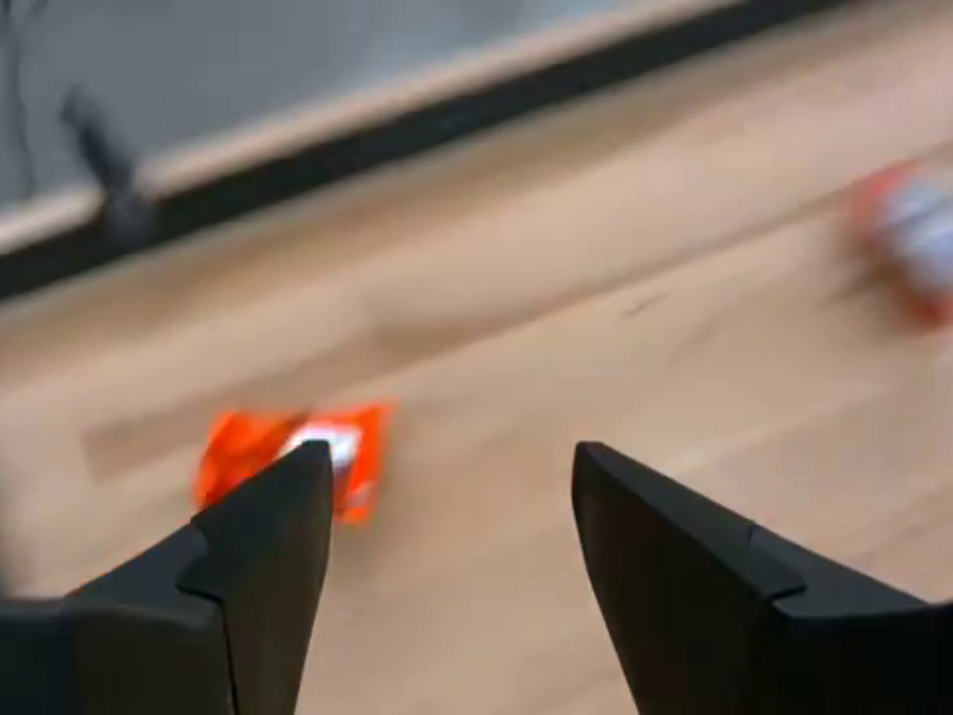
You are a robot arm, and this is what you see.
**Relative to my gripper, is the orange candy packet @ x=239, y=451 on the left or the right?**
Left

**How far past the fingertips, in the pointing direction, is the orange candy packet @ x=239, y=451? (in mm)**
About 147 millimeters

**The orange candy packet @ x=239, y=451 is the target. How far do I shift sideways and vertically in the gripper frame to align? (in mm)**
Left by 79 millimeters / down by 73 millimeters

